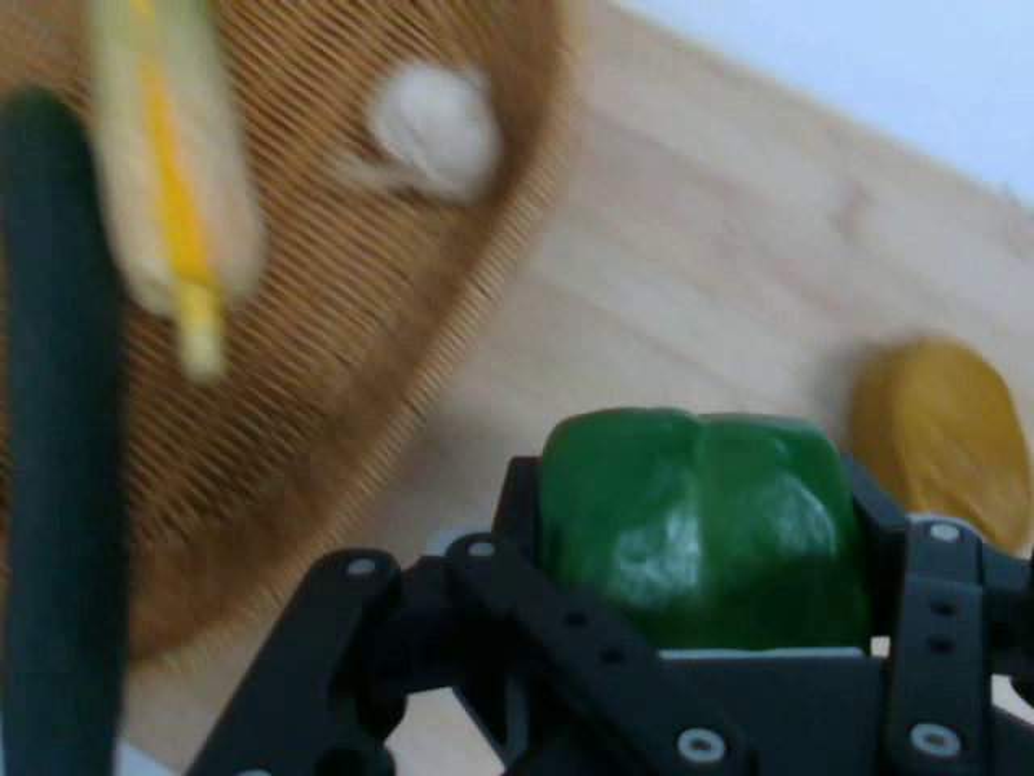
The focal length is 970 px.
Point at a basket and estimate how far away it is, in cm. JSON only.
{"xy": [322, 404], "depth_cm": 39.0}
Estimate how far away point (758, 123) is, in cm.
41.0
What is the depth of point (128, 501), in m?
0.358
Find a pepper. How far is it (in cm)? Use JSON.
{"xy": [697, 524], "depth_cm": 15.4}
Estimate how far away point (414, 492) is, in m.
0.386
